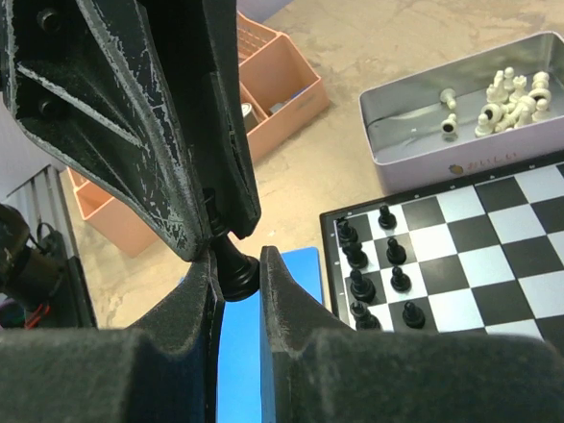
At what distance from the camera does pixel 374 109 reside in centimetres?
47.8

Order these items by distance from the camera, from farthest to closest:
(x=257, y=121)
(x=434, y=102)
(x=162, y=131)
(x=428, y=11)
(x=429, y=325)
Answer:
(x=428, y=11) → (x=257, y=121) → (x=434, y=102) → (x=429, y=325) → (x=162, y=131)

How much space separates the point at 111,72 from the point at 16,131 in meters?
0.682

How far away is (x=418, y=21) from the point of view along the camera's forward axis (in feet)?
1.907

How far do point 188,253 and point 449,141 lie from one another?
0.385 m

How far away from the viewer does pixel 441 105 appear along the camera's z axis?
470 mm

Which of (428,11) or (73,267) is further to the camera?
(428,11)

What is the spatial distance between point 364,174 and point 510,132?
5.57 inches

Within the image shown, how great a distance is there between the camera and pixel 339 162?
0.480 m

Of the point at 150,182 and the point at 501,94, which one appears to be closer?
the point at 150,182

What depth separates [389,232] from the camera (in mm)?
386

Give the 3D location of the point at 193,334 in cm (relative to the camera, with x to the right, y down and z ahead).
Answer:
(-1.5, 2.1, 7.1)

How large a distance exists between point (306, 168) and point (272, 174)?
1.72 inches

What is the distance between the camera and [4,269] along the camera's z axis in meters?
0.435

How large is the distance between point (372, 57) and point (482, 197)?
0.923ft

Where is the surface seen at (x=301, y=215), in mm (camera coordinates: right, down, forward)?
(20, 5, 454)

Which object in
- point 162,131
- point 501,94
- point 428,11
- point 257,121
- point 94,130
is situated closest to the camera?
point 162,131

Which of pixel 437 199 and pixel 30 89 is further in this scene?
pixel 437 199

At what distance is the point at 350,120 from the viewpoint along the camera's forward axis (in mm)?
514

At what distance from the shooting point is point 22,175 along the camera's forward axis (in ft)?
2.317

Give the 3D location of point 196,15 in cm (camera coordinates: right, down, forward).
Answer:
(-2.5, -5.7, 12.0)

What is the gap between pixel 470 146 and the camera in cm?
37.4

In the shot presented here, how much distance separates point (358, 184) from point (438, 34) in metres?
0.250
